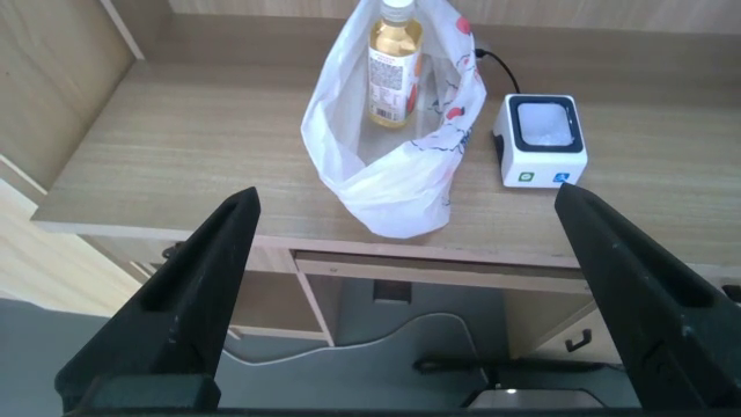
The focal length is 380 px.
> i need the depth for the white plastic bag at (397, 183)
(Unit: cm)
40.2
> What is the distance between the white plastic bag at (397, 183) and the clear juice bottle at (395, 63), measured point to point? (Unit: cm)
17.1
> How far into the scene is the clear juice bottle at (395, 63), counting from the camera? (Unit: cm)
47.3
